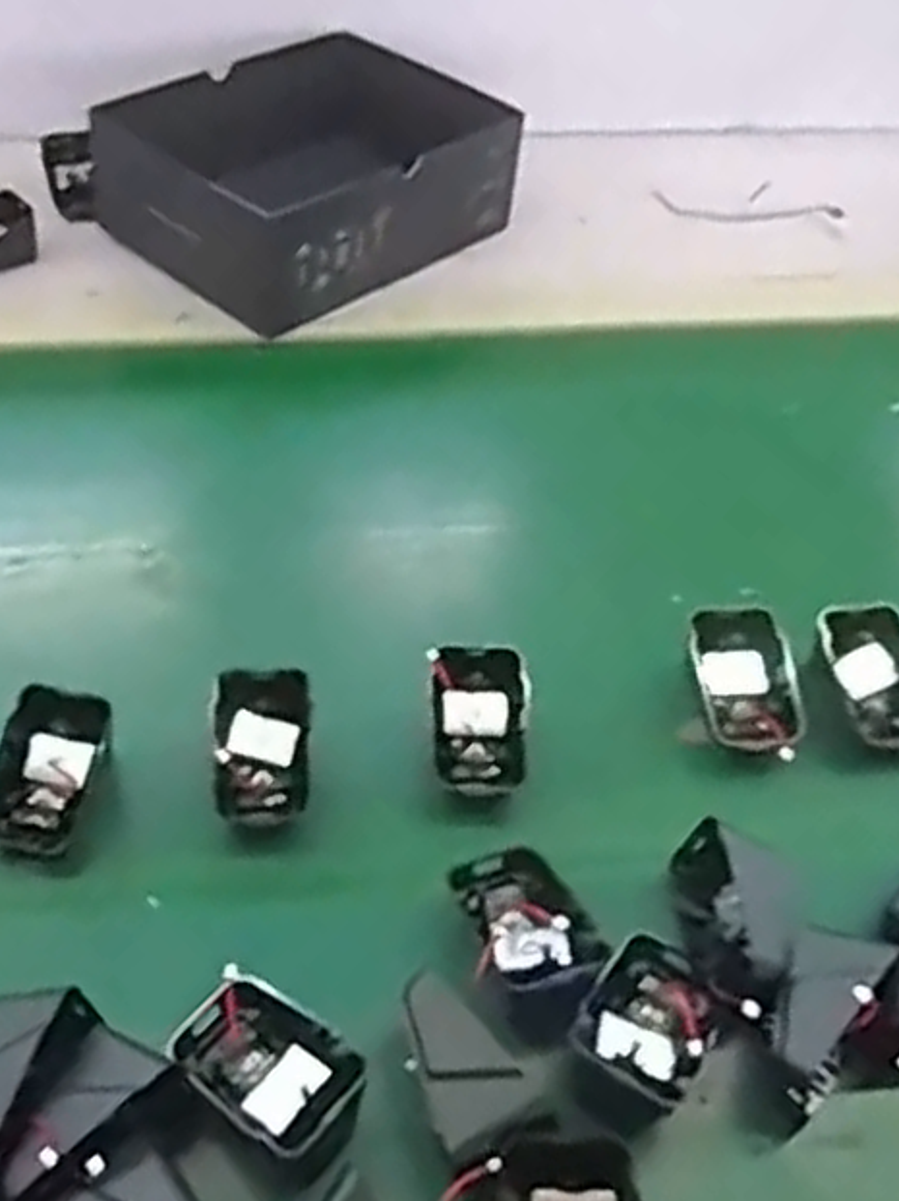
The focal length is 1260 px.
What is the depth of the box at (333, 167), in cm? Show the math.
Edges: (113, 239), (521, 112)
Actual size ≈ 29.9 cm
Size in pixels = √((521 − 113)² + (239 − 112)²) = 427 px
Distance from the camera = focal length × actual size / size in pixels = 1260 × 29.9 / 427 = 88.2 cm
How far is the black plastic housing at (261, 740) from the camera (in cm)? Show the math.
Edges: (261, 670), (261, 832)
Actual size ≈ 7.1 cm
Size in pixels = 832 − 670 = 162 px
Distance from the camera = focal length × actual size / size in pixels = 1260 × 7.1 / 162 = 55.2 cm
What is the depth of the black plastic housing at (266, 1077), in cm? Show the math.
Edges: (204, 999), (354, 1119)
Actual size ≈ 6.9 cm
Size in pixels = √((354 − 204)² + (1119 − 999)²) = 192 px
Distance from the camera = focal length × actual size / size in pixels = 1260 × 6.9 / 192 = 45.3 cm
